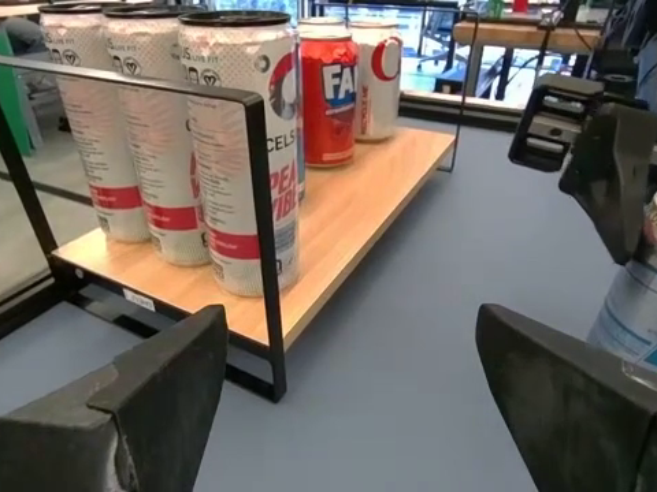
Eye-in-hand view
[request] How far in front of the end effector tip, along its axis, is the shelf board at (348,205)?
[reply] approximately 0.287 meters
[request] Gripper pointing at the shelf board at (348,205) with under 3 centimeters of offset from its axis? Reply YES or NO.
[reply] NO
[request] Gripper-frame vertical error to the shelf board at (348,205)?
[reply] 0.042 meters down
